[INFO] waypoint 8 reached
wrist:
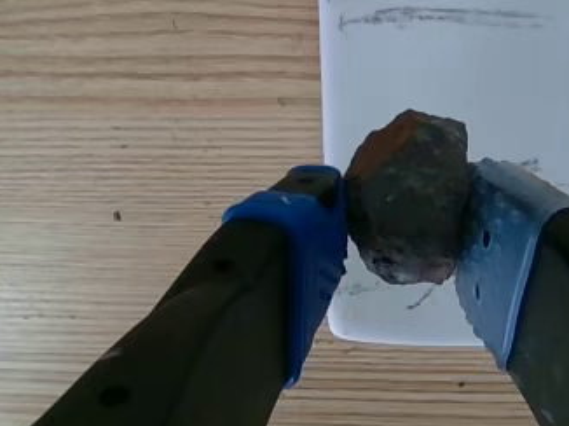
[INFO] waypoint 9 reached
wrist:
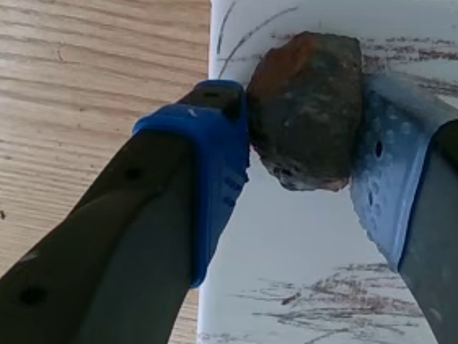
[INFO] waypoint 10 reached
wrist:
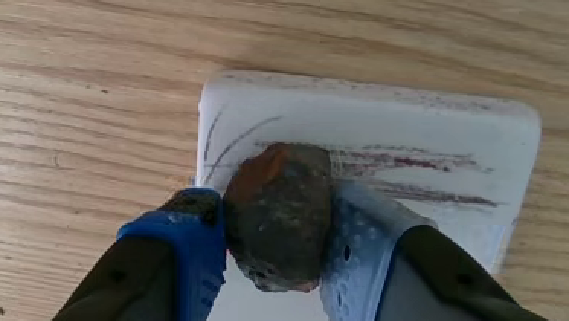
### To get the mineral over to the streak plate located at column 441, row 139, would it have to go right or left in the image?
right

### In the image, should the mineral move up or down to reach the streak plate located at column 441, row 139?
up

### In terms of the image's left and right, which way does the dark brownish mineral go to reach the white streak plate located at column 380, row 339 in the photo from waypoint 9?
right

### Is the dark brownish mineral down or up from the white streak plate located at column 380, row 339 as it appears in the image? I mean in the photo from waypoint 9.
up

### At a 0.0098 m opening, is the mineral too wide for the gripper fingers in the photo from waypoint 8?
yes

